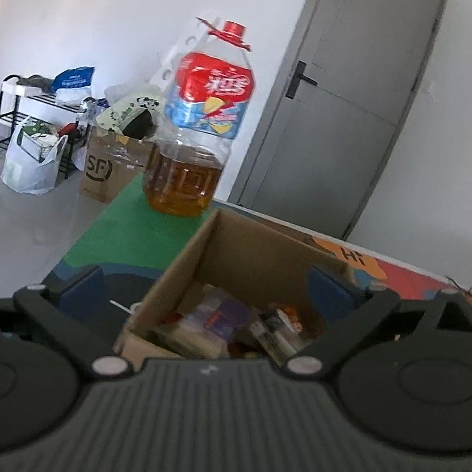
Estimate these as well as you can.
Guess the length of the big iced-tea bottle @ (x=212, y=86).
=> 29.0 cm.
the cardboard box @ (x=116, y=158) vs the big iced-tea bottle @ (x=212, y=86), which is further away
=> The cardboard box.
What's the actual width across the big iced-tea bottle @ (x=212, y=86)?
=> 10.7 cm.
